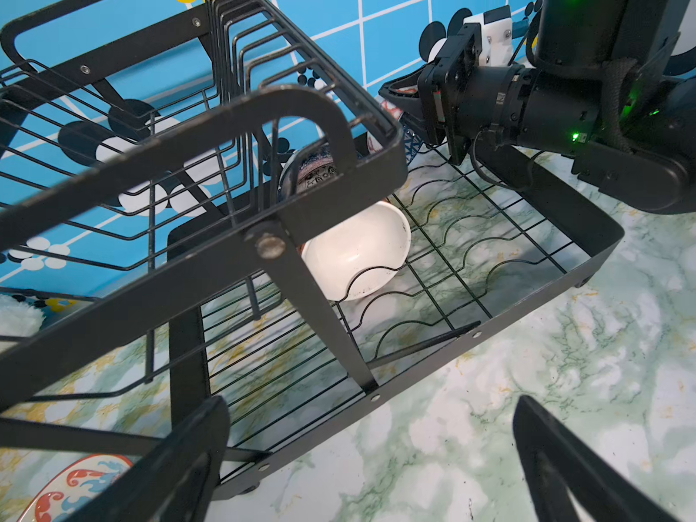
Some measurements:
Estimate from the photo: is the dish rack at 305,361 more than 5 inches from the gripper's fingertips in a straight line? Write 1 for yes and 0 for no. 1
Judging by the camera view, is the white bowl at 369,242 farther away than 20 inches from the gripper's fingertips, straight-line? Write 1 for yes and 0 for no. 0
